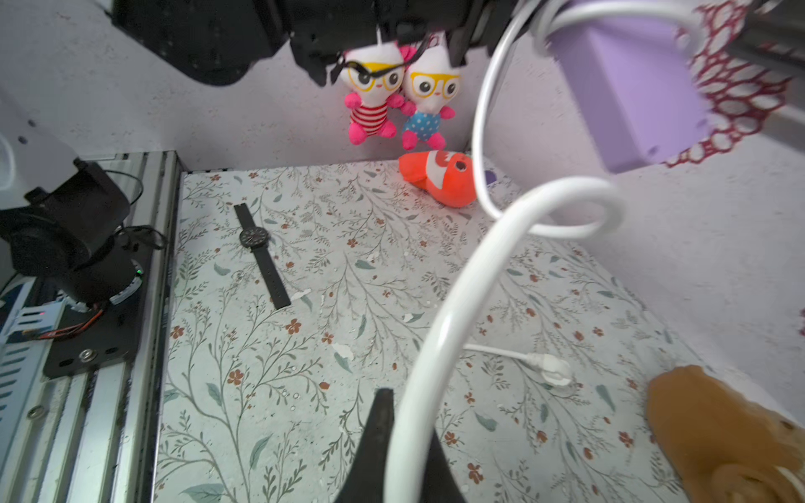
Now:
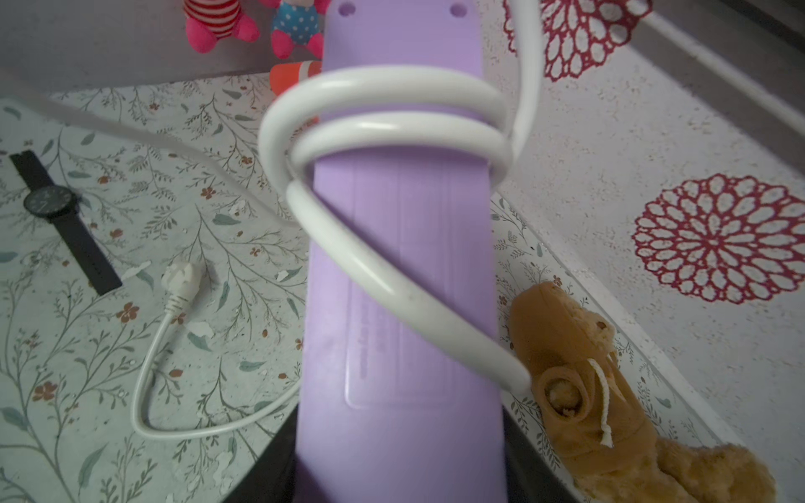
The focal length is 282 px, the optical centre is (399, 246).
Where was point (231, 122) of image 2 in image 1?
[369, 193]
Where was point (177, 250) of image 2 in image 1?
[329, 284]
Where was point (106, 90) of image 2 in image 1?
[290, 168]
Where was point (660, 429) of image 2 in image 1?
out of view
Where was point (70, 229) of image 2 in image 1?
[262, 257]
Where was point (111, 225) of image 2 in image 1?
[287, 258]
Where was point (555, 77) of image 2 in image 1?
[671, 163]
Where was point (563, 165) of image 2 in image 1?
[688, 247]
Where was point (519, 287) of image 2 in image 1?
[650, 372]
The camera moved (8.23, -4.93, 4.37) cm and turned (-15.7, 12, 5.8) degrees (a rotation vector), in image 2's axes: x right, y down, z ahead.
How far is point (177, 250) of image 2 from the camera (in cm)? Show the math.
Same point in image 1: (329, 284)
Lens distortion: small
Without the rotation = (329, 284) rotated by (15.7, -12, -5.8) degrees = (263, 217)
Parallax in x = 263 - 177 = 86 px
Pixels from centre = 263 - 399 = -136 px
Depth = (focal length · move right - pixels from centre · move ahead) / parallax = (282 · 8.23 - (-136) · 4.37) / 86 = (2320.86 - (-594.32)) / 86 = 2915.18 / 86 = 33.9 cm
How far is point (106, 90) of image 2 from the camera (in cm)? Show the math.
Same point in image 1: (290, 168)
Lens distortion: small, but non-square pixels can throw off triangulation
Estimated depth ≈ 42.4 cm
